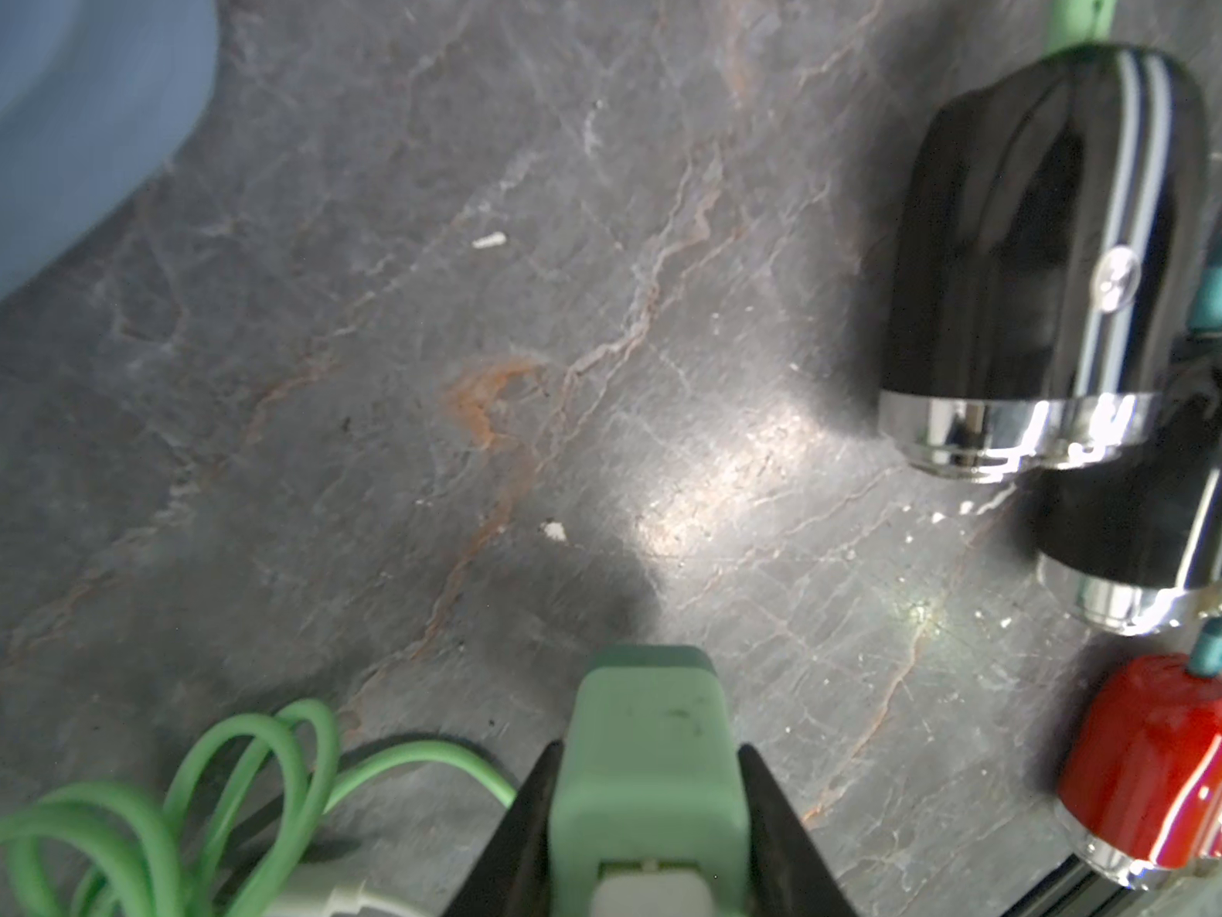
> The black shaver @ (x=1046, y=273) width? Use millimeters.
Probably around 55 millimeters.
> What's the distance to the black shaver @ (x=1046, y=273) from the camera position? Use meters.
0.086 meters or so.
